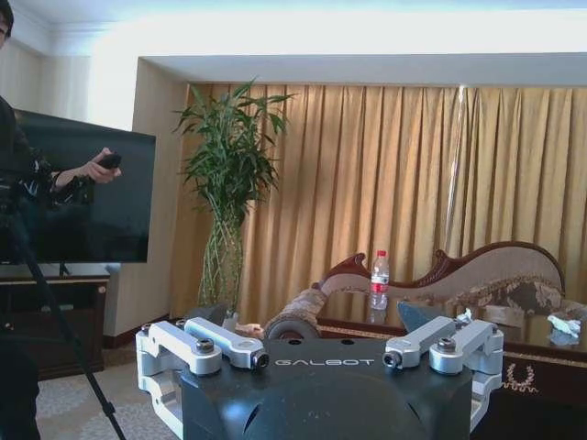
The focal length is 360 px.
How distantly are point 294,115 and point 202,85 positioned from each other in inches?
37.83

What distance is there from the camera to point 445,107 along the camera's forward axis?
122.10 inches

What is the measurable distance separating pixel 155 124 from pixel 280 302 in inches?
76.24

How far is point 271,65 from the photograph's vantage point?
2.820 metres

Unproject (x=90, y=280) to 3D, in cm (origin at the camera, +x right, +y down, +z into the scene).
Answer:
(-134.1, 36.7, 234.5)

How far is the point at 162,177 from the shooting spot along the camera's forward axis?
128.59 inches

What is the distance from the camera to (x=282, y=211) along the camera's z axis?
3.379 meters

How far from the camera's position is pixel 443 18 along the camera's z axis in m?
2.336

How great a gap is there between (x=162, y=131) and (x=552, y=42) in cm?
295.9

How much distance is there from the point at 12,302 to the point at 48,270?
0.328 m

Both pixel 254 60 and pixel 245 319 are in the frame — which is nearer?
pixel 254 60

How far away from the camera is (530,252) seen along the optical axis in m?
2.471

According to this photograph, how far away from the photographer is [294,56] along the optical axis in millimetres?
2588

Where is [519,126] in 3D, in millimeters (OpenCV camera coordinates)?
(1903, -841, 3041)

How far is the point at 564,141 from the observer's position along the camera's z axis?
2.959 metres

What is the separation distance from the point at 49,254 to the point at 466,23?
3.044 meters

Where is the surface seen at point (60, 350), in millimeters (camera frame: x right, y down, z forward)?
(-1494, 799, 2272)

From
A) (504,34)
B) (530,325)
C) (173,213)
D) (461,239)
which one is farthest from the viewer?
(173,213)

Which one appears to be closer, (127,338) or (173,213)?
(127,338)

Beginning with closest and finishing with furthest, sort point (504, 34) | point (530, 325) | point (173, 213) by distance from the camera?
point (530, 325) < point (504, 34) < point (173, 213)

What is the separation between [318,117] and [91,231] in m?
2.103

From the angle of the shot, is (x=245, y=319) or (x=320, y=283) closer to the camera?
(x=320, y=283)

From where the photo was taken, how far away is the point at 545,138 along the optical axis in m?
2.998
